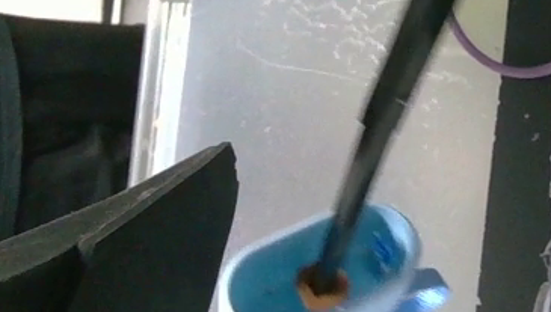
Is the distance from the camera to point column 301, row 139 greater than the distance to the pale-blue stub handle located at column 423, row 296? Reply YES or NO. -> YES
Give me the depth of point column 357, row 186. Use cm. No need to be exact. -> ~14 centimetres
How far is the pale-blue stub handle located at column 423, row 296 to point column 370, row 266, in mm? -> ~21 millimetres
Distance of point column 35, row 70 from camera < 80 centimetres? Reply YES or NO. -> NO
